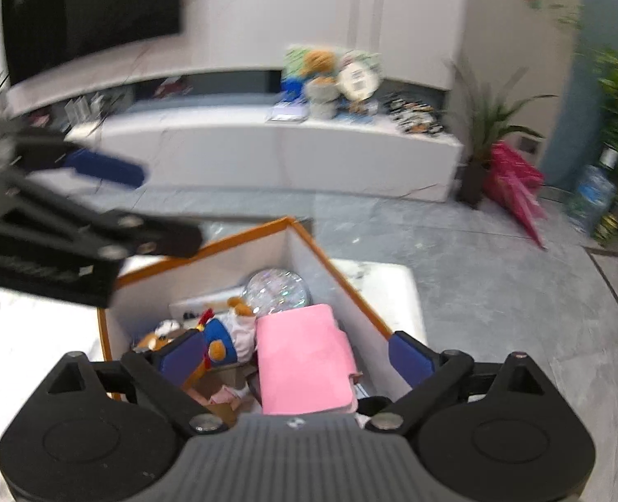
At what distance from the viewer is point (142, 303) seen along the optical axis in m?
0.275

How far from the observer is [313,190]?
4.632 feet

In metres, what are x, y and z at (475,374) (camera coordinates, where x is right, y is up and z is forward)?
(0.052, -0.037, 0.078)

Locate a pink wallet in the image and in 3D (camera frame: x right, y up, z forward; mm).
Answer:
(303, 353), at (-4, -83, 237)

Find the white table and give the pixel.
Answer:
(389, 288)

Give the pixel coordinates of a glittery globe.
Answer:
(278,292)

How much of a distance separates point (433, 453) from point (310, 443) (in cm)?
2.3

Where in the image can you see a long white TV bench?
(262, 148)

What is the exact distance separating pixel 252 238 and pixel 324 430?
0.926 feet

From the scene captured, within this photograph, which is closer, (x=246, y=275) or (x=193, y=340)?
(x=193, y=340)

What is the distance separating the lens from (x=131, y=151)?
1231 millimetres

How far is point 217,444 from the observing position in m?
0.046

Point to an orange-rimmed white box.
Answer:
[246,234]

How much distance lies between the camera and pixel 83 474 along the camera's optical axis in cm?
3.0

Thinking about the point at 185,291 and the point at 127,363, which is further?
the point at 185,291

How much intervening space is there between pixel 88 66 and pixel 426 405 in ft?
5.412

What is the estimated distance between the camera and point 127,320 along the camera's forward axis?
0.270 metres

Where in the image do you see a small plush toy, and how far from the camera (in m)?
[225, 337], 0.247 m

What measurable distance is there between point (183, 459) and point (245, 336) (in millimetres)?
223

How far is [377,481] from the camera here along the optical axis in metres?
0.038

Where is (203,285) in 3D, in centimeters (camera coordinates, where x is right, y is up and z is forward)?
(-11.2, -3.6, 30.9)

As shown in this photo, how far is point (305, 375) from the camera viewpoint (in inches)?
8.72

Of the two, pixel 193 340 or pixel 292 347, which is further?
pixel 292 347
